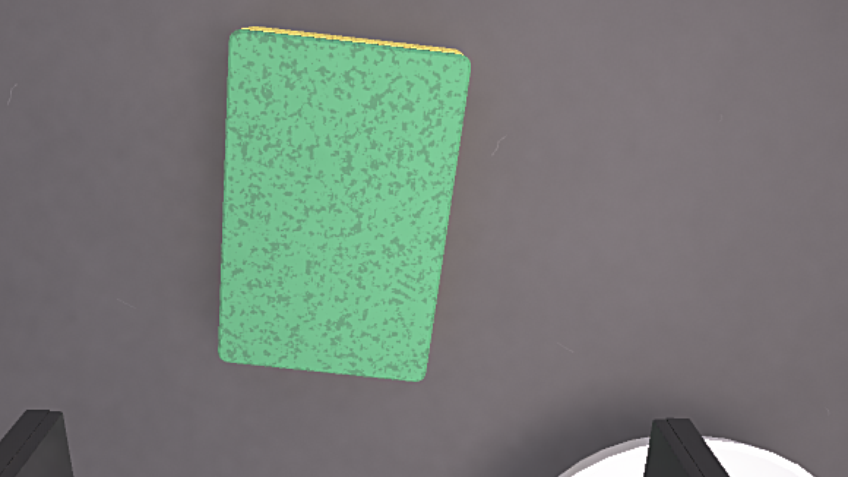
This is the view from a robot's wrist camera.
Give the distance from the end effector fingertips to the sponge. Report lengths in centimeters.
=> Roughly 12.0 cm.
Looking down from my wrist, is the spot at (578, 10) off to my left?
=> No.
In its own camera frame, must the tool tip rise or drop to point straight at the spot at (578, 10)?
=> Up.
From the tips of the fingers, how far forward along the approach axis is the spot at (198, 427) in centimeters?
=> Roughly 14.5 cm.
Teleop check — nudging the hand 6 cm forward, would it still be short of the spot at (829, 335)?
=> Yes.
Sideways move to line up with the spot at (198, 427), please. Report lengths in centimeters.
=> 7.1 cm left.
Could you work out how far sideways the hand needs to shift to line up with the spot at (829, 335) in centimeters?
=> 17.5 cm right.
